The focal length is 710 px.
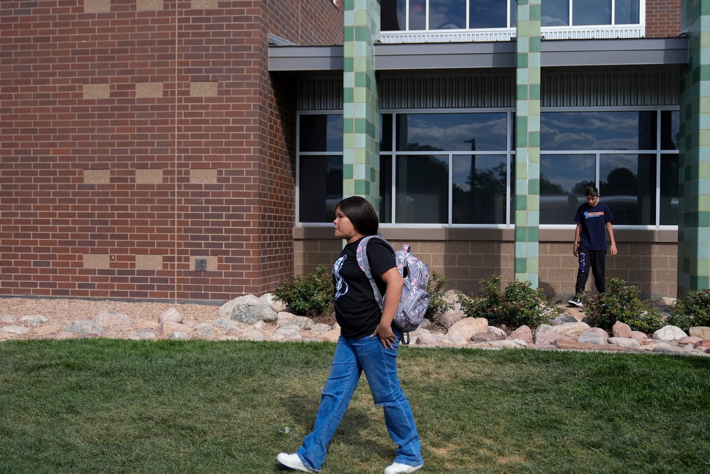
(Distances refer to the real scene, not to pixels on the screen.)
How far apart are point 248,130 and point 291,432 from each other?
7.41 metres

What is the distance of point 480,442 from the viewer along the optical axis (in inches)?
192

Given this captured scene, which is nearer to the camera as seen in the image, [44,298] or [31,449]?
[31,449]

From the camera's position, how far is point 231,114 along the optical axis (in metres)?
11.7

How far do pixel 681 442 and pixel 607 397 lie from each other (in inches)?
41.1

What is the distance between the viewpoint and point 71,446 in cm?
475

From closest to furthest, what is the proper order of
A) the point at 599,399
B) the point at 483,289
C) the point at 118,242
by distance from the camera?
the point at 599,399, the point at 483,289, the point at 118,242

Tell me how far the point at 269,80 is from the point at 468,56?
3391 mm

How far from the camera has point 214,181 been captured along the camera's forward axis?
11730 millimetres

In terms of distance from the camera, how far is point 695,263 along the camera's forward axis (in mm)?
10638

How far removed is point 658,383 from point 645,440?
58.6 inches

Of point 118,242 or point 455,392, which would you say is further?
point 118,242

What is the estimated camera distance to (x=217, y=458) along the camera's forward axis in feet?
14.9

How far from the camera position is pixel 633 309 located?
919 cm

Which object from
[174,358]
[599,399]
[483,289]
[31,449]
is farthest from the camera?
[483,289]

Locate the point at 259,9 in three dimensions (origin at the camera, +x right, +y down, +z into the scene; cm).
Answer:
(-157, -374, 1164)

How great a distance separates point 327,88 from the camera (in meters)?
13.4

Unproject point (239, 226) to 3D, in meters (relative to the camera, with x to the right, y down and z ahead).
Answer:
(-1.91, -0.17, 11.67)

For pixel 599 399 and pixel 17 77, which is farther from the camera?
pixel 17 77

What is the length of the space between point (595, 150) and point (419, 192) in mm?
3289

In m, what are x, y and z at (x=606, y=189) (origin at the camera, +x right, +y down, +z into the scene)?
(4.59, -0.86, 13.00)

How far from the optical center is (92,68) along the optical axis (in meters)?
11.9

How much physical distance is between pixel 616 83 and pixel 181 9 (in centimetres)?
775
